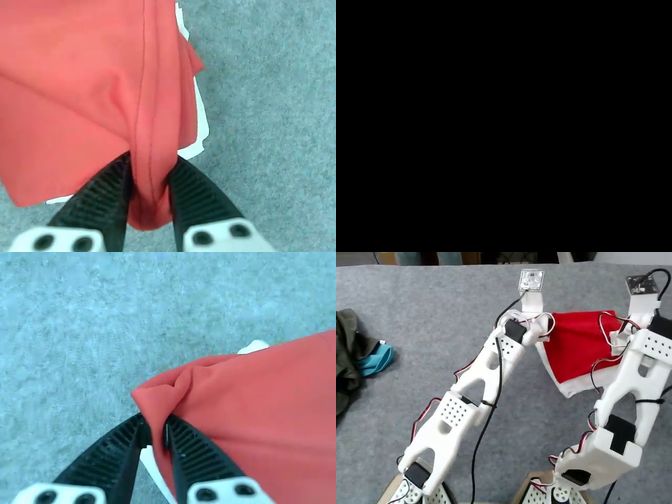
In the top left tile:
Query: The point at (315,241) — depth? Spell it out.
Result: eleven inches
Query: Determine whether the point at (179,174) is located at a distance greater than 2.4 inches from the camera. Yes or no?
Result: yes
Query: Which sits in front relative to the camera, the point at (170,177) or the point at (294,149)?
Result: the point at (170,177)
Query: The point at (291,206): less than 20 inches from camera? Yes or no?
Result: yes
Query: What's the depth to the point at (269,33)? Spell it out.
Result: nine inches
Query: What depth does the camera see the point at (251,151) at? Spell it out.
Result: ten inches
Query: what is distance between the point at (269,33) and the point at (170,177)
Spell it out.
Result: eight inches
